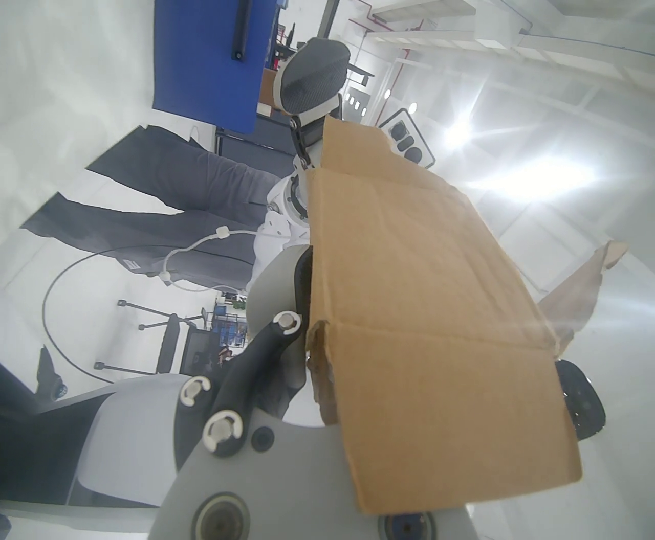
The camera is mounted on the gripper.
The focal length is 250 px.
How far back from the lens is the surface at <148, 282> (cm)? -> Approximately 223.4 centimetres.
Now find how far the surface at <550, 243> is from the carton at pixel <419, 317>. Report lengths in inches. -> Approximately 197.1 inches.
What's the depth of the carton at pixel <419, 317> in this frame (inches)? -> Approximately 2.9 inches.
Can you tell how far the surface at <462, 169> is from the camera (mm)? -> Approximately 5141 millimetres.
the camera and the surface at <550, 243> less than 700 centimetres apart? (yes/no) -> Yes.
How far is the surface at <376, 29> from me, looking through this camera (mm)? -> Approximately 5790 millimetres.
